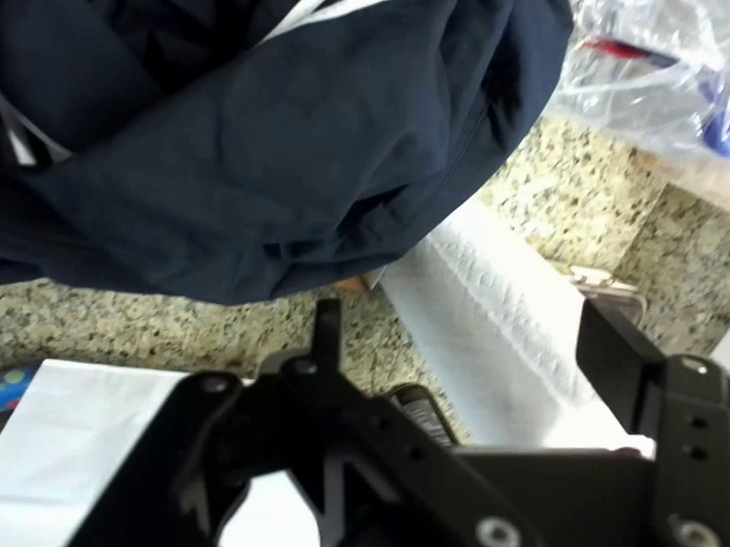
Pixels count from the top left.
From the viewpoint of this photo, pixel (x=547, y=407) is 339 millimetres away.
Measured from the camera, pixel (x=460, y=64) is 330 millimetres away.
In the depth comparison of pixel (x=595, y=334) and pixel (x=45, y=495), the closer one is pixel (x=595, y=334).
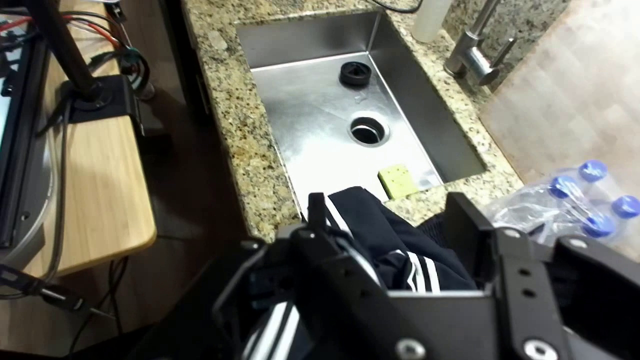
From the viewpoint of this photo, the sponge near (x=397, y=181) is 782 millimetres away.
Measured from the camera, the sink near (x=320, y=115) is 879 millimetres away.
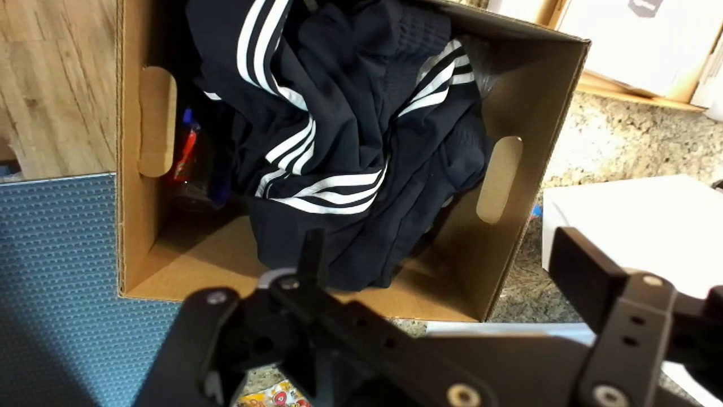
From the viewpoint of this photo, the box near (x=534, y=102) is 450 millimetres away.
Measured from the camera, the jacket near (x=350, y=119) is 372 millimetres away.
